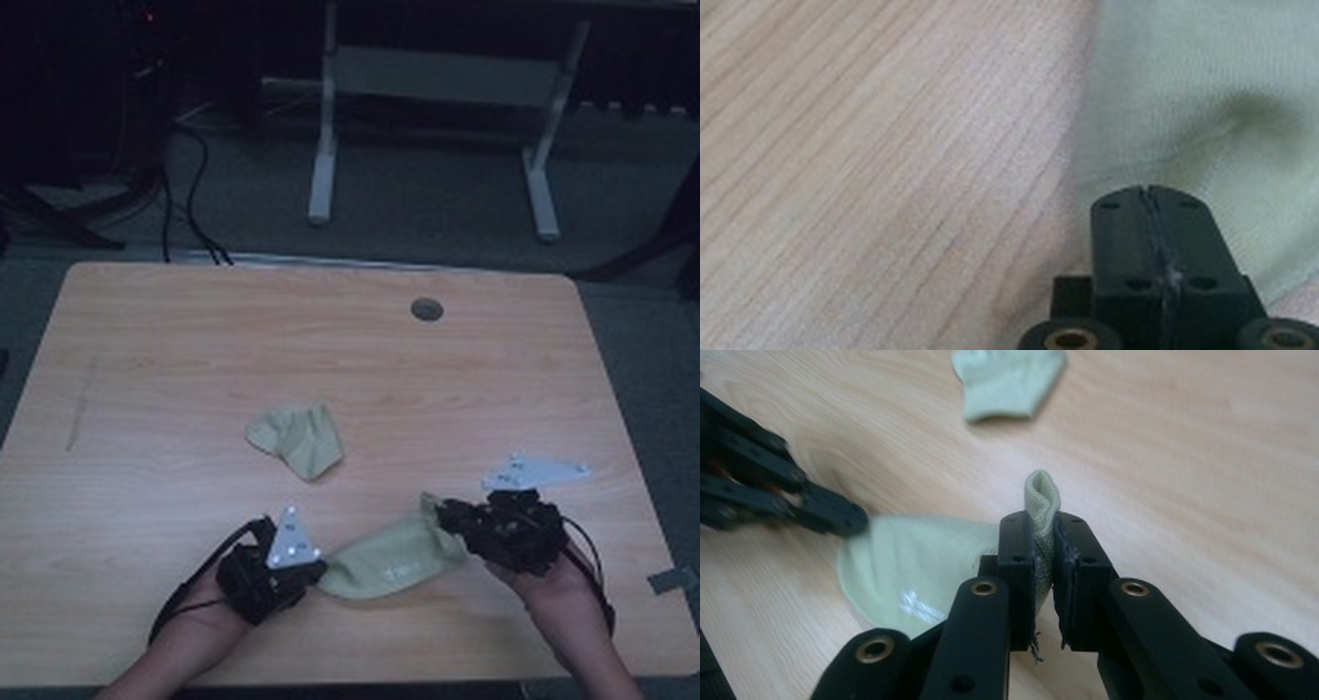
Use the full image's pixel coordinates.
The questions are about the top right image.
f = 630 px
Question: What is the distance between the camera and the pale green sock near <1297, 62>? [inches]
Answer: It's roughly 4.6in from the lens.

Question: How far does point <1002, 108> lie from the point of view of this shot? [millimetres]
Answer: Point <1002, 108> sits about 130mm away.

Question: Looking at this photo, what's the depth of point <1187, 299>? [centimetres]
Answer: Maybe 6.9cm.

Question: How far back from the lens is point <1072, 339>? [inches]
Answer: 2.7in, roughly.

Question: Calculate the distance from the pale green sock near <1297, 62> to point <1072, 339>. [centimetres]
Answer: They're about 8.0cm apart.

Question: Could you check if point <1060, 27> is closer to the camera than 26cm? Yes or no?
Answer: Yes

